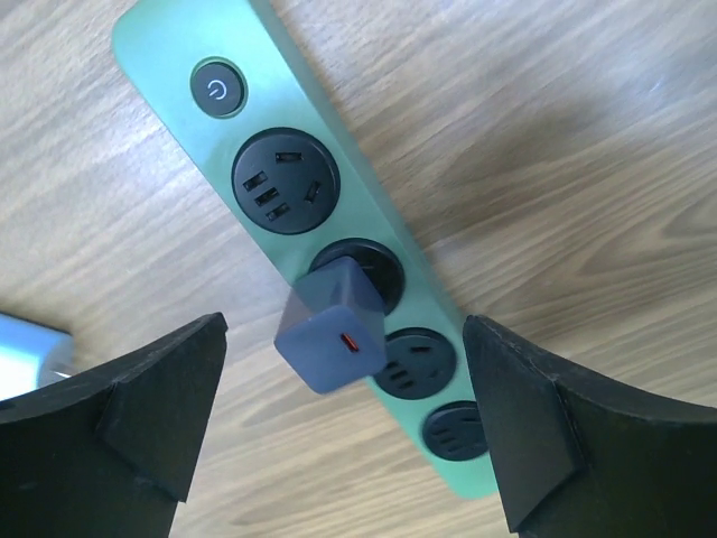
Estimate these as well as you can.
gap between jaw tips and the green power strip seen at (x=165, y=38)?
About 10.3 centimetres.
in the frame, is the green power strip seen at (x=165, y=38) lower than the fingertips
No.
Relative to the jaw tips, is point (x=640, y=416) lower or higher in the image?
Lower.
